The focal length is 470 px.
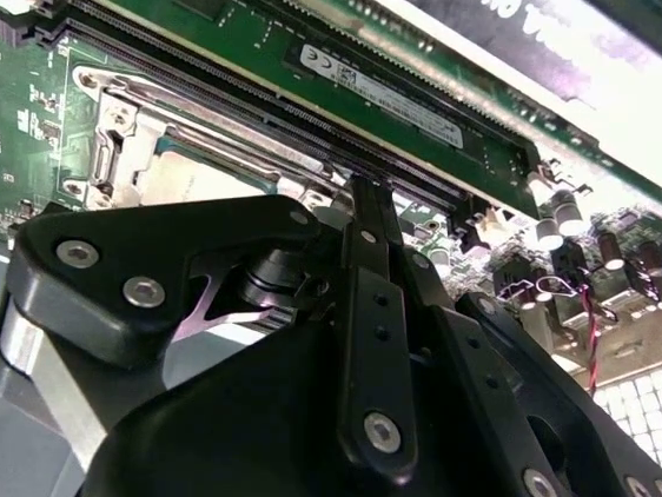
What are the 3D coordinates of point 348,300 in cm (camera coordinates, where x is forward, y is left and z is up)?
(8.7, -0.3, -1.0)

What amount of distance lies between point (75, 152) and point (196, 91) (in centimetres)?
6.2

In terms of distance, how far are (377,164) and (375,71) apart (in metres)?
0.036

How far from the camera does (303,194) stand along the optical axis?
16.1 cm

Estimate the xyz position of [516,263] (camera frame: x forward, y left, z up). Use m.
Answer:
(0.183, -0.072, -0.006)

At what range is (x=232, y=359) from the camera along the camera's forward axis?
0.073 meters

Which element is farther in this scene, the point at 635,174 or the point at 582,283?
the point at 582,283

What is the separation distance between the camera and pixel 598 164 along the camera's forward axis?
6.0cm

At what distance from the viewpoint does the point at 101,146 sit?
155 mm

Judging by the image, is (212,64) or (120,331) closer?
(120,331)

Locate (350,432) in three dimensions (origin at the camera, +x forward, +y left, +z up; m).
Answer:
(0.061, -0.002, -0.024)

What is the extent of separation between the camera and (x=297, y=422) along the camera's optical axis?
0.068 metres

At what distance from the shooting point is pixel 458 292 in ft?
0.679

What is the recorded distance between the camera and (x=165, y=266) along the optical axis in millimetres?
79

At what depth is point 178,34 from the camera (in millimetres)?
92

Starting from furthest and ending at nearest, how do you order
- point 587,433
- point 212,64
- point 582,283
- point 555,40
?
1. point 582,283
2. point 212,64
3. point 587,433
4. point 555,40

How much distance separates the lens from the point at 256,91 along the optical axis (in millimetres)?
135

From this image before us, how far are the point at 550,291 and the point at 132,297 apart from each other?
161 millimetres

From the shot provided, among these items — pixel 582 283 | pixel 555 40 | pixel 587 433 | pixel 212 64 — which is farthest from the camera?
pixel 582 283

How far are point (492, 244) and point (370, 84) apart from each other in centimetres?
6.9

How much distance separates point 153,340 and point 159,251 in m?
0.018

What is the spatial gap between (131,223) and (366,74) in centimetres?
6.9

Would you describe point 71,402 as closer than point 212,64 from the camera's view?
Yes
